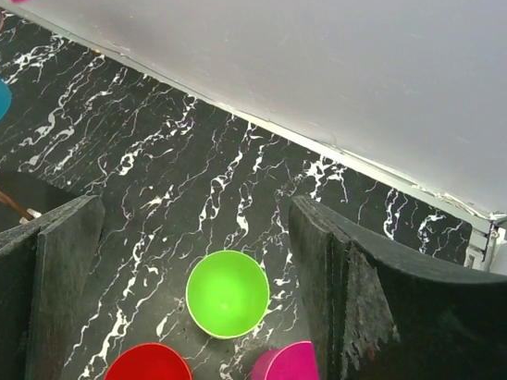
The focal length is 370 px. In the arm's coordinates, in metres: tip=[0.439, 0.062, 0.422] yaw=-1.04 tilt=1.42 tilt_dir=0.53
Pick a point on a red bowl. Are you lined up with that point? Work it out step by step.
Red bowl: pixel (150, 361)
Spot straight below the gripper: (203, 312)
Error right in the picture ≈ -0.058 m
Error up in the picture ≈ -0.047 m
Picture right, in the arm's axes = (cos(yaw), sin(yaw)) = (cos(-1.04), sin(-1.04)) = (0.506, -0.862)
Picture up, in the arm's axes = (-sin(yaw), cos(yaw)) = (0.862, 0.506)
Move = error right * picture right + error up * picture up = -0.058 * (0.506, -0.862) + (-0.047) * (0.862, 0.506) = (-0.070, 0.026) m
Goal = tip + move = (0.439, 0.062) + (-0.070, 0.026) = (0.369, 0.088) m
Length of the move = sqrt((-0.070)^2 + 0.026^2) = 0.075 m
Lined up (within 0.02 m)? 0.075 >= 0.02, so no
